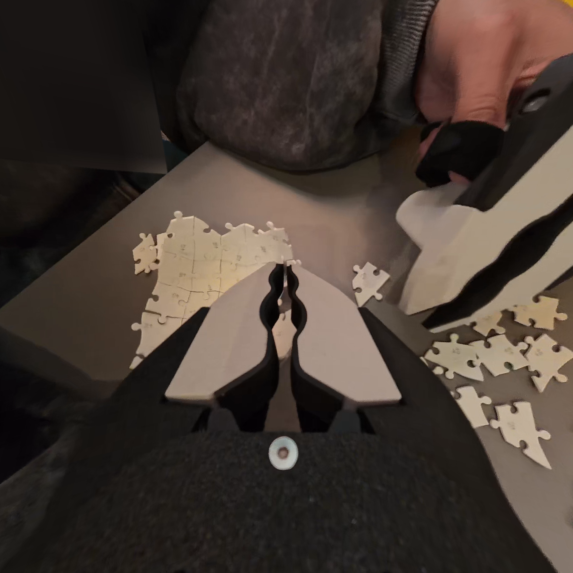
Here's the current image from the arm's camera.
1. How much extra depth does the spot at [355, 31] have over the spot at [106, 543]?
~0.128 m.
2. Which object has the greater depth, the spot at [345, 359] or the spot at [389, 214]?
The spot at [389, 214].
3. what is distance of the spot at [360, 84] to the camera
~0.183 m.
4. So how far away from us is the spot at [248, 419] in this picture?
~0.194 m.
